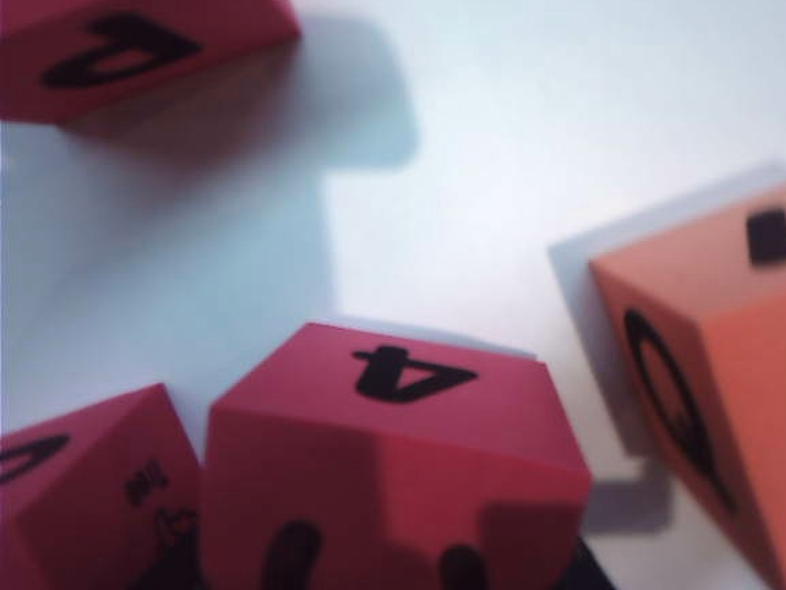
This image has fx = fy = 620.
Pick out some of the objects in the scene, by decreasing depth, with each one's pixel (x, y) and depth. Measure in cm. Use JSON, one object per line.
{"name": "red cube", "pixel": [91, 498], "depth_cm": 9.3}
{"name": "red cube", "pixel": [345, 458], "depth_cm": 7.8}

